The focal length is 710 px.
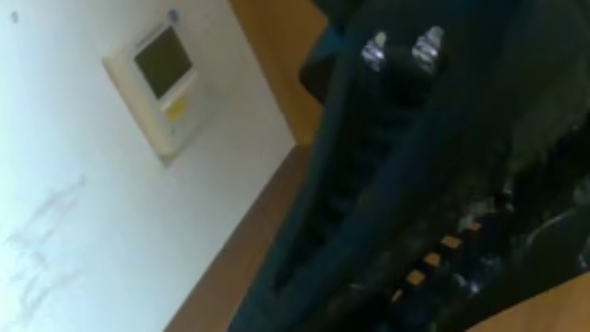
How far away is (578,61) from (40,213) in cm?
62.1

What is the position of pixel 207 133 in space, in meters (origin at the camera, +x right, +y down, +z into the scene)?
(-0.102, -0.037, 0.856)

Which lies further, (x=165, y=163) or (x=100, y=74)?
(x=165, y=163)

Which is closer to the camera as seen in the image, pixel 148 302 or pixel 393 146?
pixel 393 146

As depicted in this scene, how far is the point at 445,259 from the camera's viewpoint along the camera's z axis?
0.108m

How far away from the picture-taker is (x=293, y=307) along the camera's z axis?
0.370 feet

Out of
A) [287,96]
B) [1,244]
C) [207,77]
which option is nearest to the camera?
[1,244]

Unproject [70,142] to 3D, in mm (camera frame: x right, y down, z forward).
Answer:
(-211, -21, 694)

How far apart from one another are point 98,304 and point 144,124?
0.636ft

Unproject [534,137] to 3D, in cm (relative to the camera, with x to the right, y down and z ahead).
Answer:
(3.4, -0.4, 9.9)

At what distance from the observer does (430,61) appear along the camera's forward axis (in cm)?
11.6

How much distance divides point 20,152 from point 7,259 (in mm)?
95

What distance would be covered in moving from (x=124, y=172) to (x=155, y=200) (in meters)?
0.051

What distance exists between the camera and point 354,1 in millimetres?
180

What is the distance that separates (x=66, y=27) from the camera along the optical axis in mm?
710

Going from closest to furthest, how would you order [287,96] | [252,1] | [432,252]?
[432,252] → [252,1] → [287,96]

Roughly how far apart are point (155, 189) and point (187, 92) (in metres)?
0.124

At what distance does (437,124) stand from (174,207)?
0.710 m

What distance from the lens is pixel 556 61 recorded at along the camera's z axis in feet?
0.313

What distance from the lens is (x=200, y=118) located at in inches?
32.96

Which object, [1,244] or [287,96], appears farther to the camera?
[287,96]

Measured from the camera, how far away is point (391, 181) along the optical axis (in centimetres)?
10.9

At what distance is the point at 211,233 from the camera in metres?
0.841
